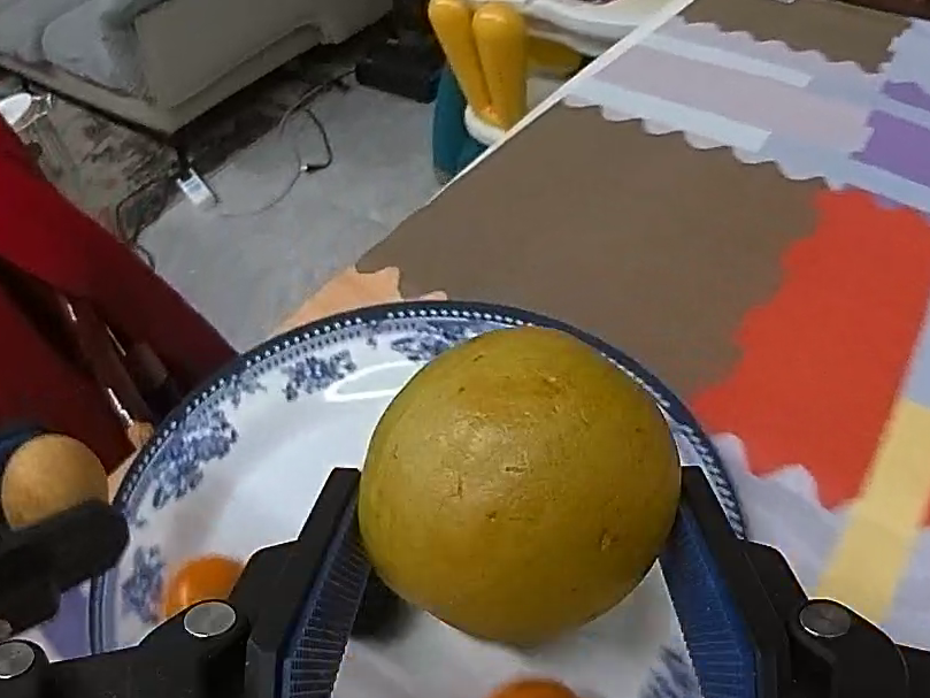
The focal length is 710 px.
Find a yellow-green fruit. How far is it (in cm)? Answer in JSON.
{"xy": [520, 468], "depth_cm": 9.8}
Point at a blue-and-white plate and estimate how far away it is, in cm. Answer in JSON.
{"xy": [227, 478], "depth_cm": 23.9}
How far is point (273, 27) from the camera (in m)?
1.734
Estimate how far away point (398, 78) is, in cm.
188.6
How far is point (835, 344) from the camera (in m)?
0.269
